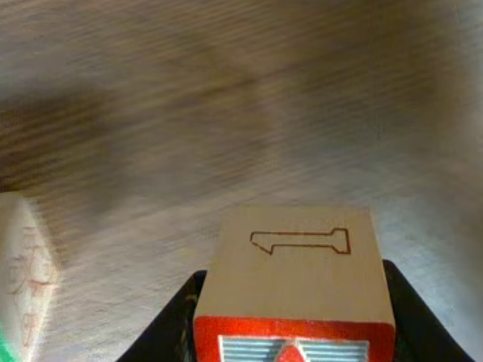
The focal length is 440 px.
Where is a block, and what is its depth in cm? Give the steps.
Position in the image: (296, 311)
Endpoints: (201, 293), (387, 293)
Size in pixels = 387 - 201 = 186 px
Real size ≈ 3.0 cm
Distance from the camera = focal length * real size / size in pixels = 440 * 3.0 / 186 = 7.1 cm
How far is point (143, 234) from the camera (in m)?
0.118
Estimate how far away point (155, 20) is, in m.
0.092
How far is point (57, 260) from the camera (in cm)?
11.7
